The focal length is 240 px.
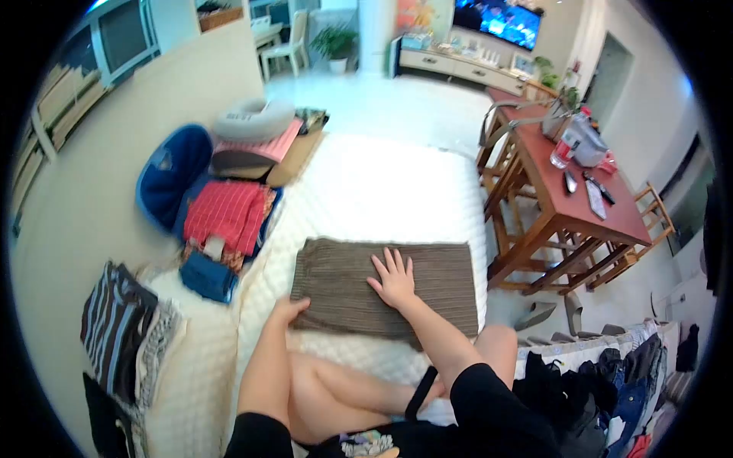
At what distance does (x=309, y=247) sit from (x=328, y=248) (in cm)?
5.0

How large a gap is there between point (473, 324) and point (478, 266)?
6.63 inches

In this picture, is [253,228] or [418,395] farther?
[253,228]

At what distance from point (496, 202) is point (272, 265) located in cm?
86.5

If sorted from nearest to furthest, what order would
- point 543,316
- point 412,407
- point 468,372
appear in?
point 468,372 < point 412,407 < point 543,316

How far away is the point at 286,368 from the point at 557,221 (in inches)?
30.31

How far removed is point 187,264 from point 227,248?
0.135 metres

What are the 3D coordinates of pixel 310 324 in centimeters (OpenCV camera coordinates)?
(-13.3, 21.2, 52.9)

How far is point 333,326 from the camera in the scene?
533mm

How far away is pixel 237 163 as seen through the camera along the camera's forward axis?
0.824m

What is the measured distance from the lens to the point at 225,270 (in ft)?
1.746

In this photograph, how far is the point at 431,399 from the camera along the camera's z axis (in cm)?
44.6

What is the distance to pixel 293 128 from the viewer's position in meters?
0.730

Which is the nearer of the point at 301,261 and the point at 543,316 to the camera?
the point at 301,261

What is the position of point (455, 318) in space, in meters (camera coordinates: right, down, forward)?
(0.232, 0.212, 0.548)

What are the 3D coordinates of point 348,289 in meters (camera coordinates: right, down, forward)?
(-0.043, 0.131, 0.570)

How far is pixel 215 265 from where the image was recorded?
52.4 centimetres

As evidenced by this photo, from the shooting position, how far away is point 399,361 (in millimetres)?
522

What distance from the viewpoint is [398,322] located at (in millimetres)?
547

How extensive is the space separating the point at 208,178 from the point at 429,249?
0.721 m

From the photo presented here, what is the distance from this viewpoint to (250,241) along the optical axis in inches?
21.65

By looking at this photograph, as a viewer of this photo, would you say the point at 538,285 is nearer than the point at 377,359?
No

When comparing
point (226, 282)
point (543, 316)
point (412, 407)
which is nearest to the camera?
point (412, 407)
